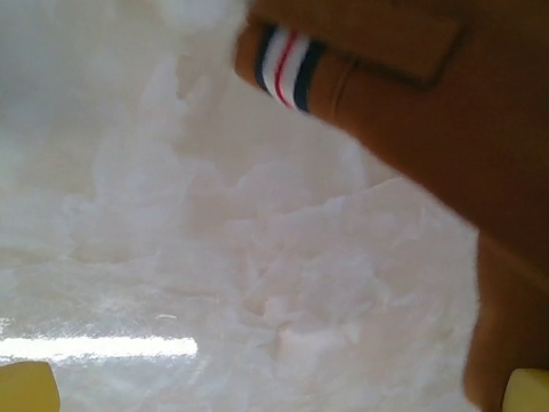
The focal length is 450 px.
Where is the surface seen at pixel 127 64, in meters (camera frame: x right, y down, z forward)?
(-0.044, -0.042, 0.136)

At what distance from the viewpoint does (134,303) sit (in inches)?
6.54

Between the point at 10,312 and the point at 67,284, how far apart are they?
19mm

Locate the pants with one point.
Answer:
[514, 118]

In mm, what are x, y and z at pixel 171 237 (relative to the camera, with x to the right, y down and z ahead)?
(-37, 12, 164)

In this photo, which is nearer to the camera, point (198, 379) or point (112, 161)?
point (112, 161)

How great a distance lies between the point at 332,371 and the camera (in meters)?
0.24

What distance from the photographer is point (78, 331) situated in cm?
15.9

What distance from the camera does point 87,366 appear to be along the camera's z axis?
16.6 cm

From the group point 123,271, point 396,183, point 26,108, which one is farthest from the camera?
point 396,183

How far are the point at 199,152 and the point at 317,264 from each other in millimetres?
80

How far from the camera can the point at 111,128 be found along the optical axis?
140 millimetres

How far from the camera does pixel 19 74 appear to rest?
0.12 m

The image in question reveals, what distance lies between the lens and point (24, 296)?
145mm

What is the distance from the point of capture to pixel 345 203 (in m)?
0.20

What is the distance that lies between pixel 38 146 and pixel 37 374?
0.07 metres

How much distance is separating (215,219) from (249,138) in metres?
0.03

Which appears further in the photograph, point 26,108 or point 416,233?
point 416,233
